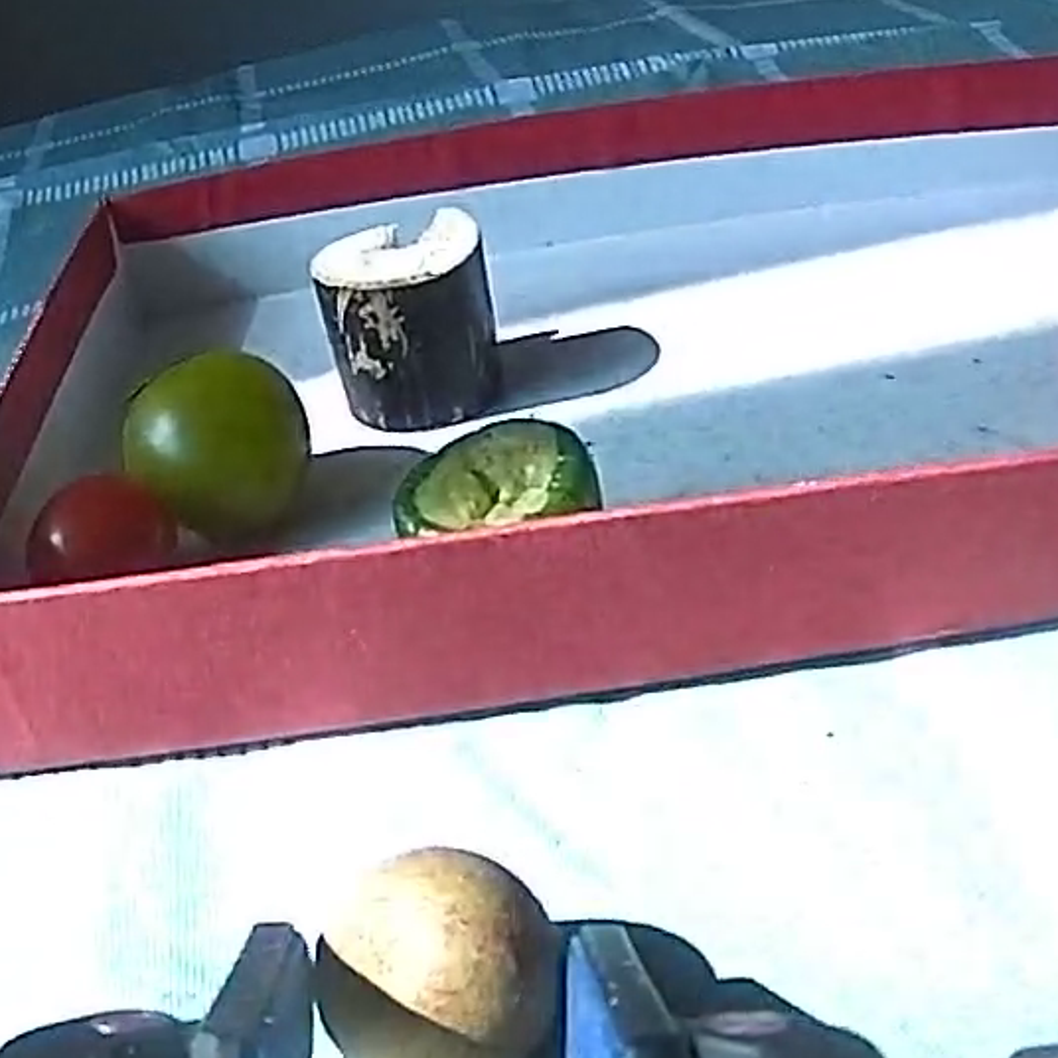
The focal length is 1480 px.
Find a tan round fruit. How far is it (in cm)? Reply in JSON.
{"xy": [437, 974], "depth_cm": 14.7}
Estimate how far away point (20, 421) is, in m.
0.274
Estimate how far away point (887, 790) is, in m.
0.197
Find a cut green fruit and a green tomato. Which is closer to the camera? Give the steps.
Cut green fruit: at (524, 466), depth ≈ 22.4 cm
Green tomato: at (216, 431), depth ≈ 25.9 cm
Comparison: 22.4 < 25.9
Answer: cut green fruit
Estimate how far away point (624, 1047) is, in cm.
10.8
